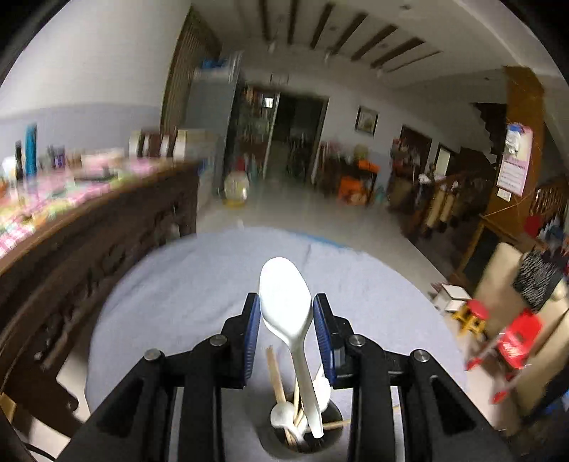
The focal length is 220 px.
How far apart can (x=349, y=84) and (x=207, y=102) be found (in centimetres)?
308.2

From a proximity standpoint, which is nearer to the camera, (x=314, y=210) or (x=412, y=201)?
(x=314, y=210)

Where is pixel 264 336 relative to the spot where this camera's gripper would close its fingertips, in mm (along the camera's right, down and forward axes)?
(-42, 157, 294)

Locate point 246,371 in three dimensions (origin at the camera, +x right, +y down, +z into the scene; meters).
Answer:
(-0.014, 0.048, 0.072)

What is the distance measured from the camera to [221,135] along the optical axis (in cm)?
255.0

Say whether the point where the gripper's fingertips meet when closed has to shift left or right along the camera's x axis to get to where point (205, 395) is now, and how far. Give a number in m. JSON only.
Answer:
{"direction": "left", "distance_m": 0.025}

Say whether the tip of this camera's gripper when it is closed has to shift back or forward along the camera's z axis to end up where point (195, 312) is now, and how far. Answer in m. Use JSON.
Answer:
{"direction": "forward", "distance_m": 0.309}

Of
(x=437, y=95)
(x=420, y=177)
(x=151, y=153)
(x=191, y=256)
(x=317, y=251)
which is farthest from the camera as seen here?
(x=437, y=95)

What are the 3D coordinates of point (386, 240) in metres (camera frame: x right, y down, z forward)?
(1.396, -0.044, 2.757)

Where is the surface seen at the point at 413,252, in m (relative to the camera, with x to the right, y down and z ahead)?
(1.759, 0.111, 2.603)

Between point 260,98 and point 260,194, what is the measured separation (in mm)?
2311

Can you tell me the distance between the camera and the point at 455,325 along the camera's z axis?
4.403 feet

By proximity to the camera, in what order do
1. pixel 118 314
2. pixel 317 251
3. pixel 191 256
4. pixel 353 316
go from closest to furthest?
1. pixel 118 314
2. pixel 353 316
3. pixel 191 256
4. pixel 317 251

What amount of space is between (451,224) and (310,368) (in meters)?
3.57

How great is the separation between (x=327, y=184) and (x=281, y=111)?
197.6 cm

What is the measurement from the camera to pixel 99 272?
1.109 ft

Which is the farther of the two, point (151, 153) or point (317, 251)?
point (151, 153)

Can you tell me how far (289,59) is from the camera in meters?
3.31

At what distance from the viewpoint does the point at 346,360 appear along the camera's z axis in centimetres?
7.3

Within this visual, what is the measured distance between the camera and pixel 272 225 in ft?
8.08

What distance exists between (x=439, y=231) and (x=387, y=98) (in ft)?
10.36

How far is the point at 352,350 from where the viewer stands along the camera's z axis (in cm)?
7.5

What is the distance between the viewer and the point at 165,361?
0.07 meters

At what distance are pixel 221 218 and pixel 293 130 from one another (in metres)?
3.18

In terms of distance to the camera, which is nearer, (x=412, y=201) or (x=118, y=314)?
(x=118, y=314)

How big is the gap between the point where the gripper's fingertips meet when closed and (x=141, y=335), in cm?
38.9

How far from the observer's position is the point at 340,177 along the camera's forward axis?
4121mm
